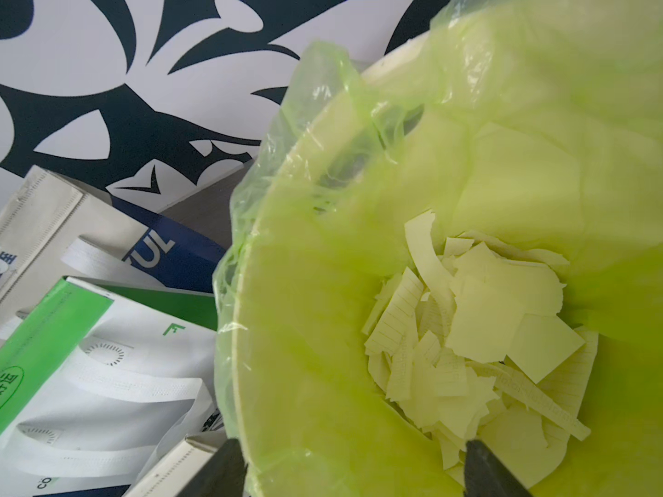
Operator: So how far away from us is the lined bin at pixel column 300, row 391 in this picture?
A: 24.6cm
B: 16.1cm
Robot: B
Operator: How far must I translate sideways so my jaws align with the lined bin at pixel column 300, row 391?
A: right 3.3cm
B: left 3.3cm
Robot: B
